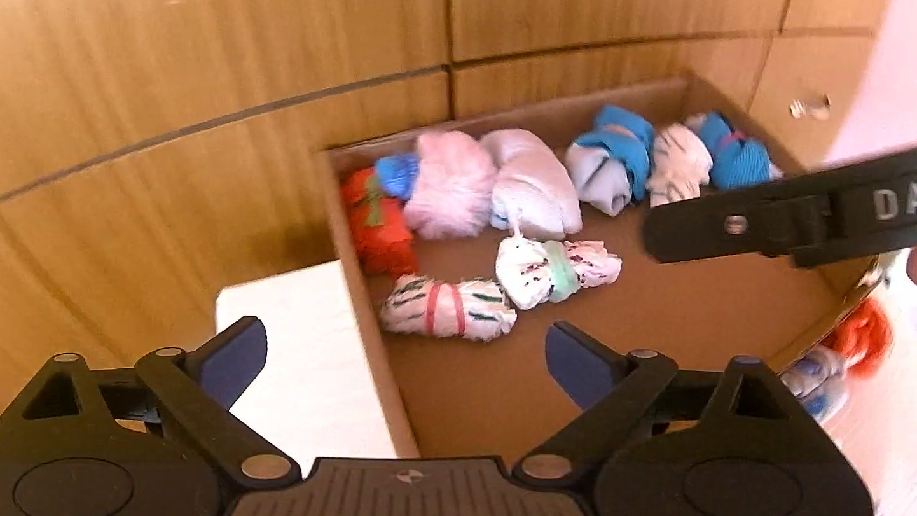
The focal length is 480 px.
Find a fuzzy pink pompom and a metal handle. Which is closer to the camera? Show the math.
Fuzzy pink pompom: at (450, 202), depth ≈ 26.9 cm
Metal handle: at (804, 109), depth ≈ 43.1 cm
Compare the depths: 26.9 < 43.1
Answer: fuzzy pink pompom
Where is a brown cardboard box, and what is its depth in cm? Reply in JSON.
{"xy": [454, 397], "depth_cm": 22.9}
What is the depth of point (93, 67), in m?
0.207
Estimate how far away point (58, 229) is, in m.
0.269
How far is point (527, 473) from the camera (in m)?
0.060
